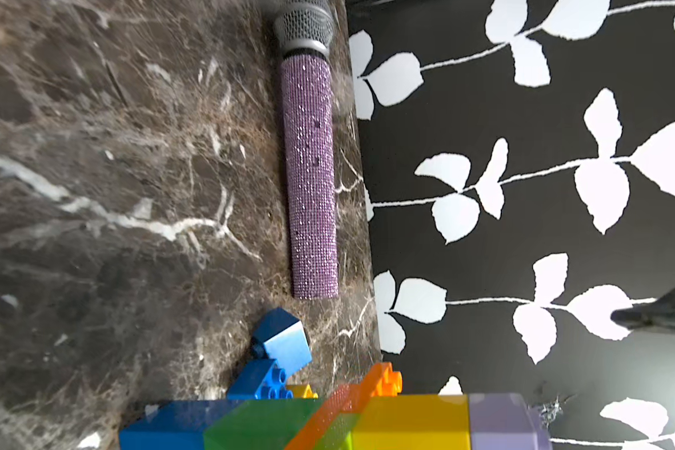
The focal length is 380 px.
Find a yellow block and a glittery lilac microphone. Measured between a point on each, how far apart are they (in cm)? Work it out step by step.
Yellow block: pixel (419, 426), depth: about 12.4 cm
Glittery lilac microphone: pixel (304, 22), depth: about 30.2 cm
Offset in the image plane: about 24.2 cm
Depth offset = 30.2 - 12.4 = 17.8 cm
Distance = sqrt(offset in the image plane^2 + depth offset^2) = sqrt(24.2^2 + 17.8^2) = 30.0 cm
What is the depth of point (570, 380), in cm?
64.4
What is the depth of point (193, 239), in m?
0.205
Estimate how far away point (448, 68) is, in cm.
64.4
